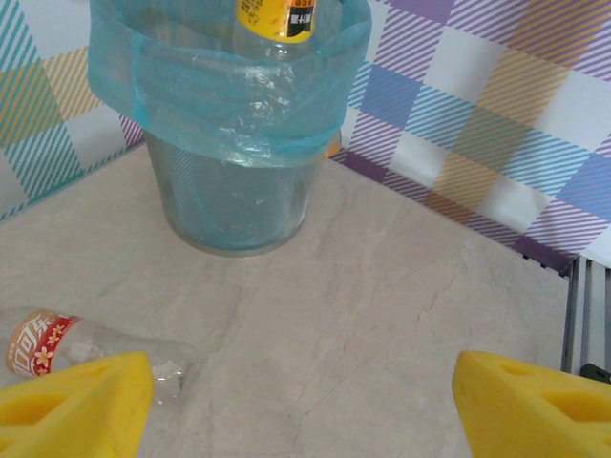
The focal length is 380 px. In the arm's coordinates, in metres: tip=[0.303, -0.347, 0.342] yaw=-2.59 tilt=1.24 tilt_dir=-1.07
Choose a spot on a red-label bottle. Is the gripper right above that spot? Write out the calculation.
Red-label bottle: pixel (53, 343)
Going straight down, the gripper lands: below the image
Error right in the image ~ -0.192 m
Error up in the image ~ 0.126 m
Image right, in the arm's axes = (cos(yaw), sin(yaw)) = (cos(-2.59), sin(-2.59)) = (-0.852, -0.524)
Image up, in the arm's axes = (-sin(yaw), cos(yaw)) = (0.524, -0.852)
Move = error right * image right + error up * image up = -0.192 * (-0.852, -0.524) + 0.126 * (0.524, -0.852) = (0.230, -0.007) m
New position = tip + move = (0.303, -0.347) + (0.230, -0.007) = (0.533, -0.354) m
Distance to move = sqrt(0.230**2 + (-0.007)**2) = 0.230 m
Lined up (within 0.02 m)? 0.230 >= 0.02, so no
